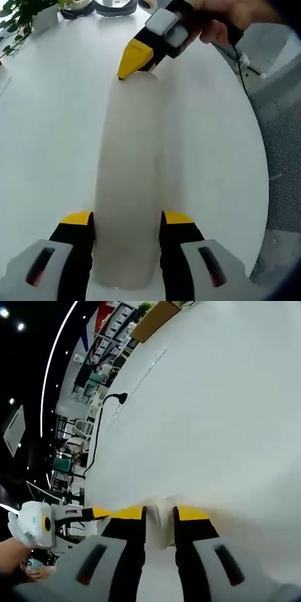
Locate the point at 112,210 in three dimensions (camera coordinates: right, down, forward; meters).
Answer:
(-0.028, 0.047, 0.092)

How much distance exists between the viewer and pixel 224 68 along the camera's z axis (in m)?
0.231

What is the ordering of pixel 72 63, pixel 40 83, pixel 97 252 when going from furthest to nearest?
pixel 72 63, pixel 40 83, pixel 97 252

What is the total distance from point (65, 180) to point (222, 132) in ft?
0.676

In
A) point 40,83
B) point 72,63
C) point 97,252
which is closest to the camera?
point 97,252

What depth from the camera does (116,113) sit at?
114mm

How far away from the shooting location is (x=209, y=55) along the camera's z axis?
240mm

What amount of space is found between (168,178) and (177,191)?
0.69 inches

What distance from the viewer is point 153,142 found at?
0.112 m

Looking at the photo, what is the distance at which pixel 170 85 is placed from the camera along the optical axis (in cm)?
17.8

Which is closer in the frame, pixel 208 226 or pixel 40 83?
pixel 208 226

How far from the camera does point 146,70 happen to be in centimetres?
14.6

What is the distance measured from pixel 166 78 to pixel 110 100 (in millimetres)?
109

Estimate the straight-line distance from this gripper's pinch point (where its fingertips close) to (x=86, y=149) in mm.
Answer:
73

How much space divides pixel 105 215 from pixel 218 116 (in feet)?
0.615

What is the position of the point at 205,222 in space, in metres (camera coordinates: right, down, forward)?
(0.066, 0.081, 0.127)

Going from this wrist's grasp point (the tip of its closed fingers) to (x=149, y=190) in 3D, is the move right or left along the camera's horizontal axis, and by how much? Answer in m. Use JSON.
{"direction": "right", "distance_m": 0.019}

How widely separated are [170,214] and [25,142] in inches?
7.84

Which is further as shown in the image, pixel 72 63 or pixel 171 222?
pixel 72 63

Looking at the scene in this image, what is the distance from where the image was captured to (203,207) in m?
0.132

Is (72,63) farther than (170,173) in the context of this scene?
Yes

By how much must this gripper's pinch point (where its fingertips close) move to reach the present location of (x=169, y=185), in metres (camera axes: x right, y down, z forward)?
(0.040, -0.016, 0.012)

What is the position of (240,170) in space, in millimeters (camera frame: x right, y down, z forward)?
(127, 27, 153)

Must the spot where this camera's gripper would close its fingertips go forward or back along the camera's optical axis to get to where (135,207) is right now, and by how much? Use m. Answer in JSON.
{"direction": "back", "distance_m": 0.026}

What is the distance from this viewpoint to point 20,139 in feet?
0.396

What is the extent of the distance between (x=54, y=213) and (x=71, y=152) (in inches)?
2.87

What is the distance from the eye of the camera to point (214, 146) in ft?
0.513
